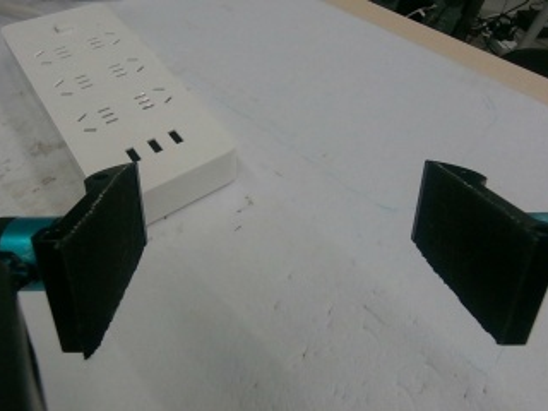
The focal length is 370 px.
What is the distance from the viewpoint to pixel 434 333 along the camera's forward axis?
198mm

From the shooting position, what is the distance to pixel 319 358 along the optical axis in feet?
0.603

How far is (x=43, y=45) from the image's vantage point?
0.269 m

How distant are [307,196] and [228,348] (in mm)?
108

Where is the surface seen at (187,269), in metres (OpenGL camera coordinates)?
(-0.048, -0.036, -0.204)

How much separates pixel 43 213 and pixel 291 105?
19.4 cm

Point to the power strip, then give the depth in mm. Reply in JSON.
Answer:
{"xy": [115, 95], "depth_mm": 242}

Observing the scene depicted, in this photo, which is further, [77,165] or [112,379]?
[77,165]

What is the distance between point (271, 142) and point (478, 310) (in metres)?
0.201

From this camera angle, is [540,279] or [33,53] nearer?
[540,279]

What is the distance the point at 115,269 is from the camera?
90 mm

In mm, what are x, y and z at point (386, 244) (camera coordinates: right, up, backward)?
(67, -23, -229)

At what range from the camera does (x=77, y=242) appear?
0.073 metres

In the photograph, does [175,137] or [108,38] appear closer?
[175,137]

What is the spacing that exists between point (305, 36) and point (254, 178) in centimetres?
19.2

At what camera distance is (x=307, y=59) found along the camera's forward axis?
34.1cm

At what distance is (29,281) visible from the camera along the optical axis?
0.248 ft

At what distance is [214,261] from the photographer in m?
0.209
